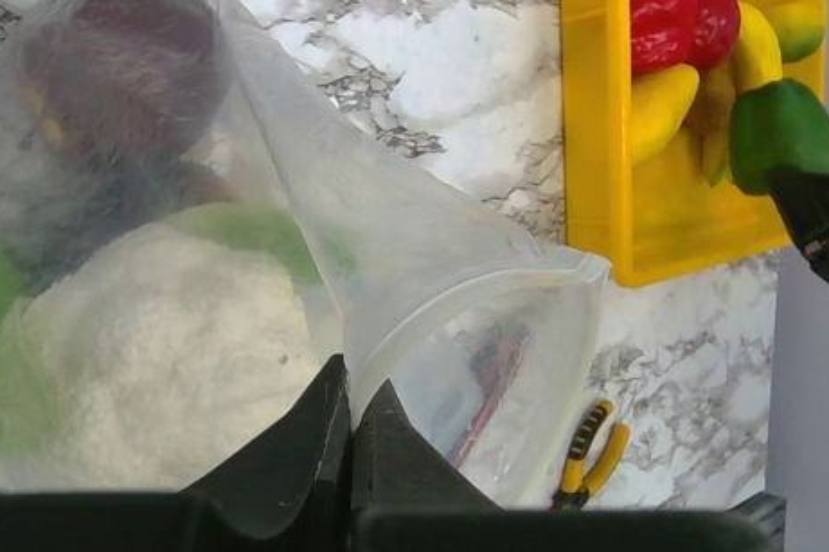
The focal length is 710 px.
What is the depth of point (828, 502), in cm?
83.9
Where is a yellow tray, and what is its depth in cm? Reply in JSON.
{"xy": [653, 218], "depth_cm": 63.4}
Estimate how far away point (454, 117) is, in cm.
46.9
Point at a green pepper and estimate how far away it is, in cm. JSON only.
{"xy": [781, 124], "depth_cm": 53.4}
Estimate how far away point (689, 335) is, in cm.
70.2
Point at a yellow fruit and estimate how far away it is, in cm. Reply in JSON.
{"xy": [664, 92], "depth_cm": 53.2}
